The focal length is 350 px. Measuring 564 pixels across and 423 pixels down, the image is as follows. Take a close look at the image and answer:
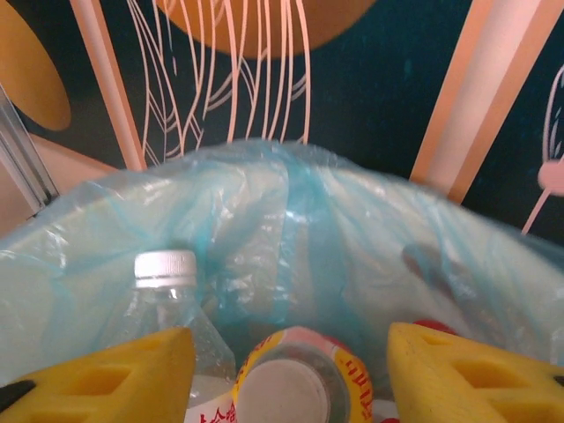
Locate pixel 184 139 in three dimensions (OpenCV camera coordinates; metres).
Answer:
(-0.105, -0.082, 0.377)

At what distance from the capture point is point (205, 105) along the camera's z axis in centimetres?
33.2

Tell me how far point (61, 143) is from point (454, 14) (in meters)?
0.532

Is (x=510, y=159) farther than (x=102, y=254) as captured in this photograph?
Yes

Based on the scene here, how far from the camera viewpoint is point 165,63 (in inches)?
12.75

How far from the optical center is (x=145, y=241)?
0.581ft

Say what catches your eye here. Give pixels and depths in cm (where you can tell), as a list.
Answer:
- white-capped bottle [165,282]: 17.8 cm
- teal bag [291,211]: 19.1 cm
- red-labelled bottle [295,383]

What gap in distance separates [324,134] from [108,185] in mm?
179

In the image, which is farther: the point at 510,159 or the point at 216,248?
the point at 510,159

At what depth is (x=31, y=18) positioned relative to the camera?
374mm

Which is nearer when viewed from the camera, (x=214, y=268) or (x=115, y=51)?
(x=214, y=268)

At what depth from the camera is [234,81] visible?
30.0 cm

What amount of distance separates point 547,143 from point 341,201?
0.476 feet

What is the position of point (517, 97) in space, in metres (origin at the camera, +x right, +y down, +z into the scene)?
(0.142, -0.071, 0.208)

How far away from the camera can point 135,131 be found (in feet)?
1.348

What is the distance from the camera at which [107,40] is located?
34.1 cm

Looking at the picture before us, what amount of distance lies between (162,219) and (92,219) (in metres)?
0.031

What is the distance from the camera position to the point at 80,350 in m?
0.172
